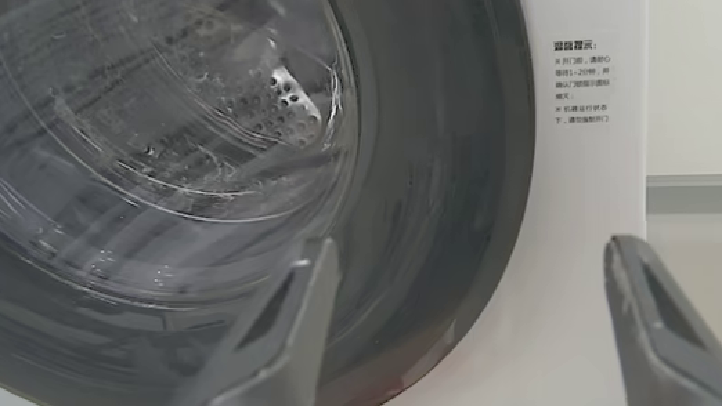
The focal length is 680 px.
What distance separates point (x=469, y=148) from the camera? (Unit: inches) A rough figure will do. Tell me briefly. It's about 14 inches away.
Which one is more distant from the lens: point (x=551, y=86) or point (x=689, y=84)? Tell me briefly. My answer is point (x=689, y=84).
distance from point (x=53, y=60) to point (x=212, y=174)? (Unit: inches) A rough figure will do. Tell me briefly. About 5 inches apart.
